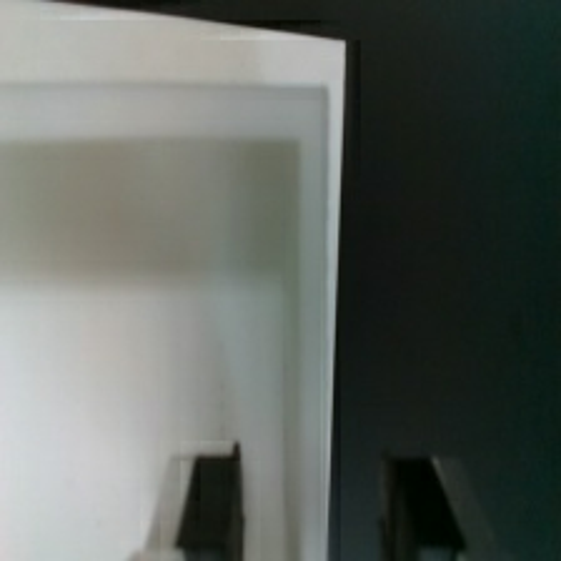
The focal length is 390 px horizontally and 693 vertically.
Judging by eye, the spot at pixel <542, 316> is 19.6 centimetres from the camera.
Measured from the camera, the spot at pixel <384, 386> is 18.9 centimetres away.
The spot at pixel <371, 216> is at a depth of 18.1 centimetres.
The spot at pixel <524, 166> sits 18.8 centimetres from the camera.
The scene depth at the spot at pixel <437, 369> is 19.1 centimetres.
